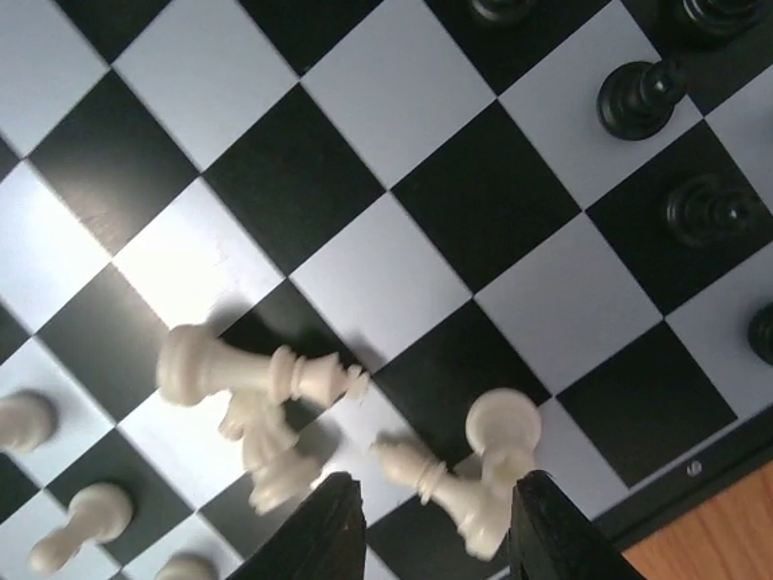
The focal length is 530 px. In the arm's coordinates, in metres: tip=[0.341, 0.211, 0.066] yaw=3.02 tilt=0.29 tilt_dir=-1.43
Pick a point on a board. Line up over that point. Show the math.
Board: pixel (371, 177)
Where the gripper would land: (447, 422)
Error right in the picture ≈ -0.019 m
Error up in the picture ≈ 0.059 m
Picture right, in the arm's axes = (cos(yaw), sin(yaw)) = (cos(3.02), sin(3.02)) = (-0.993, 0.121)
Picture up, in the arm's axes = (-sin(yaw), cos(yaw)) = (-0.121, -0.993)
Move = error right * picture right + error up * picture up = -0.019 * (-0.993, 0.121) + 0.059 * (-0.121, -0.993) = (0.012, -0.061) m
New position = tip + move = (0.341, 0.211) + (0.012, -0.061) = (0.353, 0.150) m
Distance to move = sqrt(0.012^2 + (-0.061)^2) = 0.062 m
Lined up to begin with (within 0.02 m)? 0.062 >= 0.02, so no
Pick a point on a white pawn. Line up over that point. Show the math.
White pawn: pixel (99, 508)
Where the gripper would land: (447, 422)
Error right in the picture ≈ -0.092 m
Error up in the picture ≈ -0.025 m
Picture right, in the arm's axes = (cos(yaw), sin(yaw)) = (cos(3.02), sin(3.02)) = (-0.993, 0.121)
Picture up, in the arm's axes = (-sin(yaw), cos(yaw)) = (-0.121, -0.993)
Move = error right * picture right + error up * picture up = -0.092 * (-0.993, 0.121) + (-0.025) * (-0.121, -0.993) = (0.094, 0.014) m
New position = tip + move = (0.341, 0.211) + (0.094, 0.014) = (0.435, 0.225) m
Distance to move = sqrt(0.094^2 + 0.014^2) = 0.095 m
Lined up to begin with (within 0.02 m)? 0.095 >= 0.02, so no
